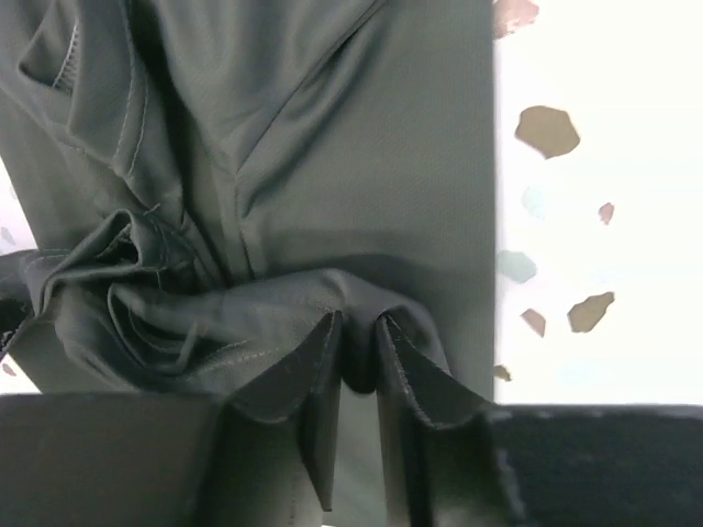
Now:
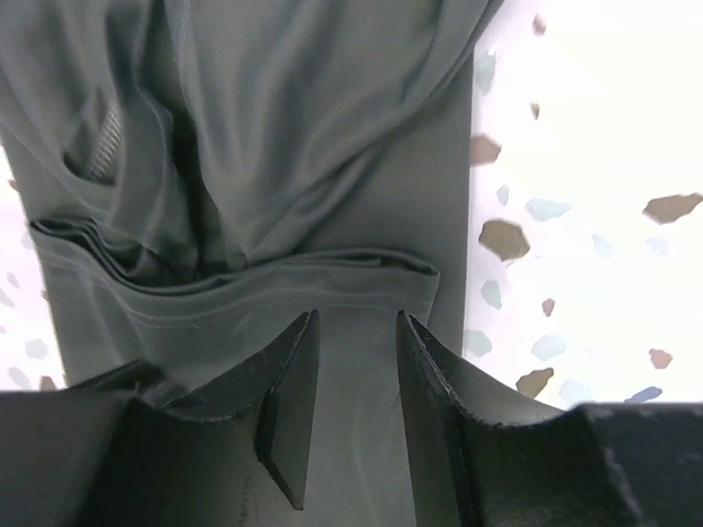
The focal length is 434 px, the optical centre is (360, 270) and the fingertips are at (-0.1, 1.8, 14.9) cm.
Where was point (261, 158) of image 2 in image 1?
[238, 44]
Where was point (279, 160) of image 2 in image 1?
[258, 47]
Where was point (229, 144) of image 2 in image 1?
[196, 29]
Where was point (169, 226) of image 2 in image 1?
[146, 148]
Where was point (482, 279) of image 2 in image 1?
[521, 184]
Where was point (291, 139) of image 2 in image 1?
[270, 18]
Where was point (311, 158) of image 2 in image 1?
[298, 43]
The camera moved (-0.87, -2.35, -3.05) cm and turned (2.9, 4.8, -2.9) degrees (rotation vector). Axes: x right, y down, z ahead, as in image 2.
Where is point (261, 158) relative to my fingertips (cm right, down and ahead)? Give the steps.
Same point in image 1: (238, 44)
Lens distortion: small
With the camera's turn undone = (238, 44) rotated by (-2.9, -4.8, 2.9) degrees = (213, 59)
Parallax in y = 59 - 158 = -99 px
Pixels from centre = 59 - 270 = -211 px
Depth = (focal length * move down - pixels from centre * move ahead) / parallax = (434 * (-2.35) - (-211) * (-3.05)) / (-99) = (-1019.9 - 643.55) / (-99) = -1663.45 / (-99) = 16.8 cm
Right of the camera = (x - centre x) * depth / focal length = (261 - 360) * 16.8 / 434 = -3.8 cm
Down from the camera = (y - centre y) * depth / focal length = (158 - 270) * 16.8 / 434 = -4.3 cm
From the fingertips = (right, down, depth) - fingertips = (-3.8, -4.3, 16.8) - (-0.1, 1.8, 14.9) = (-3.7, -6.1, 1.9) cm
Between the fingers? no
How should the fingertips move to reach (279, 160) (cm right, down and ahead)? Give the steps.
Same point in image 1: (258, 47)
Lens distortion: small
With the camera's turn undone = (258, 47) rotated by (-2.9, -4.8, 2.9) degrees = (233, 64)
Parallax in y = 64 - 160 = -96 px
Pixels from centre = 64 - 270 = -206 px
Depth = (focal length * move down - pixels from centre * move ahead) / parallax = (434 * (-2.35) - (-206) * (-3.05)) / (-96) = (-1019.9 - 628.3) / (-96) = -1648.2 / (-96) = 17.2 cm
Right of the camera = (x - centre x) * depth / focal length = (279 - 360) * 17.2 / 434 = -3.2 cm
Down from the camera = (y - centre y) * depth / focal length = (160 - 270) * 17.2 / 434 = -4.4 cm
From the fingertips = (right, down, depth) - fingertips = (-3.2, -4.4, 17.2) - (-0.1, 1.8, 14.9) = (-3.1, -6.2, 2.3) cm
Between the fingers? no
